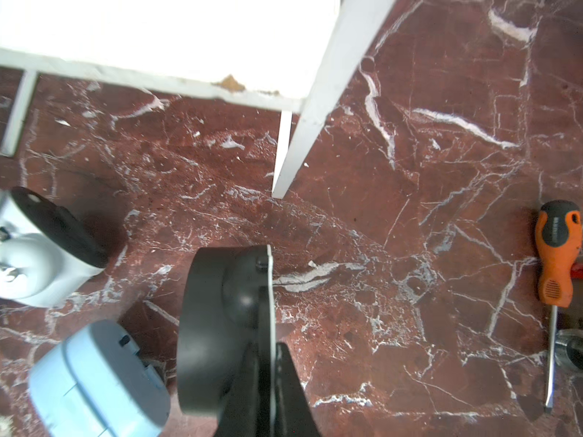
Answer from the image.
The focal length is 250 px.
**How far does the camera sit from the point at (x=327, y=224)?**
Estimated at 10.6 inches.

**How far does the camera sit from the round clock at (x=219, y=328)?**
Estimated at 4.2 inches.

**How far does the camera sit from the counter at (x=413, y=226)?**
Estimated at 11.2 inches.

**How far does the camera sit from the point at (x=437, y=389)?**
Estimated at 10.3 inches.

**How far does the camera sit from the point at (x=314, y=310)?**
Estimated at 10.0 inches.

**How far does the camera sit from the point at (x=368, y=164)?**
Estimated at 11.3 inches.

